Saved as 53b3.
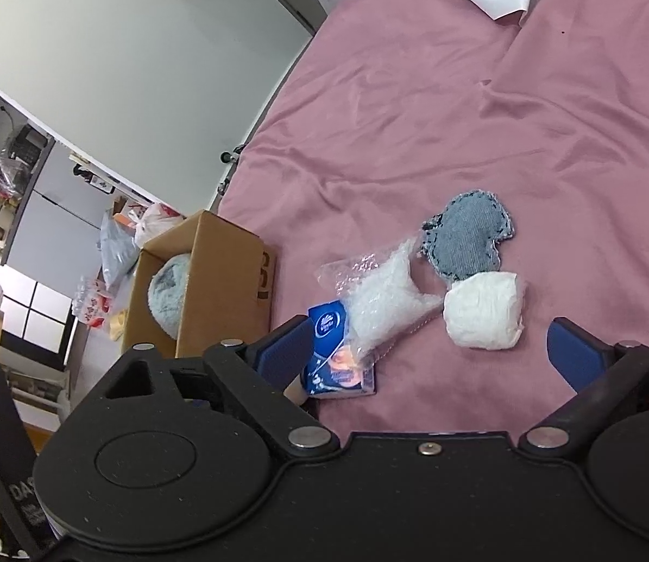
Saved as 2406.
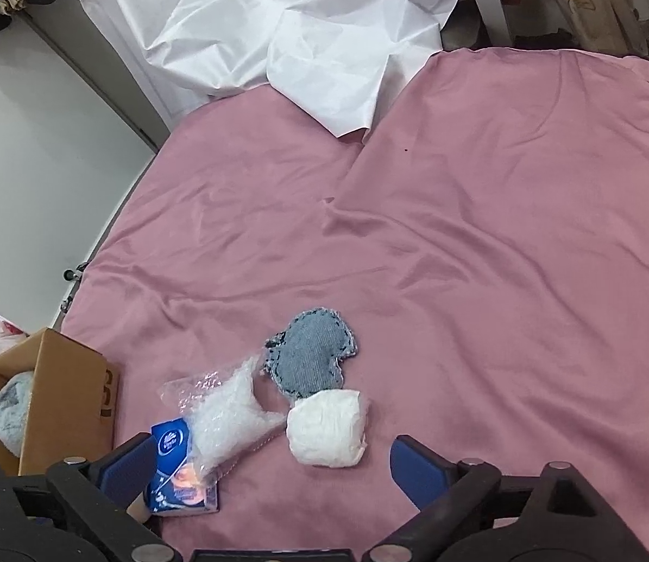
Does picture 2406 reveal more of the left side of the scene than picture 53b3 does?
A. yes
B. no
B

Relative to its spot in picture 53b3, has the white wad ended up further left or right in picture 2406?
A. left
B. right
A

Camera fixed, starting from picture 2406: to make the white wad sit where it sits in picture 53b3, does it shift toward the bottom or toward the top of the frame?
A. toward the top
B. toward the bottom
A

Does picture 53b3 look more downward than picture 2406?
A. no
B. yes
B

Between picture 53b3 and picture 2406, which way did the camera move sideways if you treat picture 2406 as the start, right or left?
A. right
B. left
B

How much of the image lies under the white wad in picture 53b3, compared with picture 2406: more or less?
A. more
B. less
A

